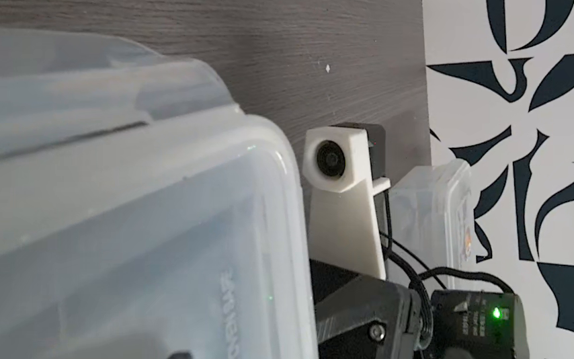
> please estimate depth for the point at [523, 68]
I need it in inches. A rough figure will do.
28
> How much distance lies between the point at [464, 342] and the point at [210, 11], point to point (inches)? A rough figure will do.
9
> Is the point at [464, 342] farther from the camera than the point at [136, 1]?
Yes
